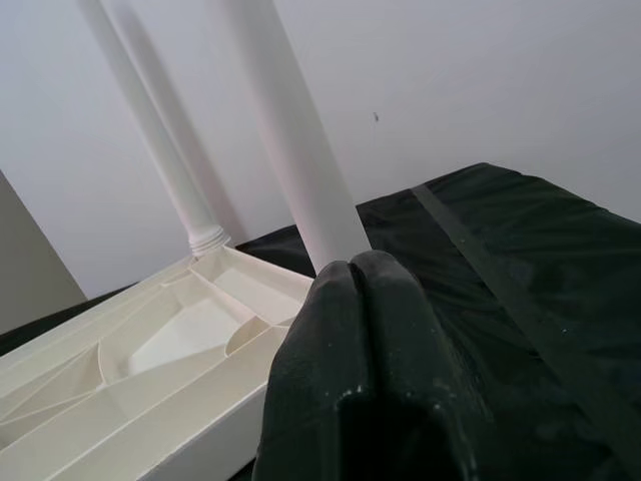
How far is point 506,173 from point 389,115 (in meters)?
0.153

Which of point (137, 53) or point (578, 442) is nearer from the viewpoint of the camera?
point (578, 442)

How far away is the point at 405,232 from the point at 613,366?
23.6 centimetres

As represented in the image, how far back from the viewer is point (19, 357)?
1.192ft

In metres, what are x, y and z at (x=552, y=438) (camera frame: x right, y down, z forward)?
(0.088, 0.077, 0.153)

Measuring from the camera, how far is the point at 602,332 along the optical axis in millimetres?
192

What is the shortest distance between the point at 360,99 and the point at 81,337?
1.310 feet

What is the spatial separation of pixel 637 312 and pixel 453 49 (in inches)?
14.29

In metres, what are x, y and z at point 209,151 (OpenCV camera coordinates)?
(-0.150, -0.114, 0.547)

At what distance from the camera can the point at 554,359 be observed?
187mm

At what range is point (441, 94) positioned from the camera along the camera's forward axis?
18.73 inches

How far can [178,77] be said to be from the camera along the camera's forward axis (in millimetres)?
520

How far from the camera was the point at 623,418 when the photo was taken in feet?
0.493

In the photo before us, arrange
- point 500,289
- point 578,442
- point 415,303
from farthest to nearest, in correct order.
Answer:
1. point 500,289
2. point 578,442
3. point 415,303

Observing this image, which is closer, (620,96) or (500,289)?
(500,289)

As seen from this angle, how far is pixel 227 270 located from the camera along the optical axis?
431mm

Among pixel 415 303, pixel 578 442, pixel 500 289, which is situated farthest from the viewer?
pixel 500 289

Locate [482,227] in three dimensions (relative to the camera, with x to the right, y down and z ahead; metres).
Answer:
(0.138, -0.007, 0.347)

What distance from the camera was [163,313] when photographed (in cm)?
41.2

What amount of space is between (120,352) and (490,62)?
48.7 cm

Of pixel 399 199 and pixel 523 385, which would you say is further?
pixel 399 199

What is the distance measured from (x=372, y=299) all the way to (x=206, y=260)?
0.395m

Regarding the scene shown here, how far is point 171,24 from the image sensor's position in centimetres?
49.6
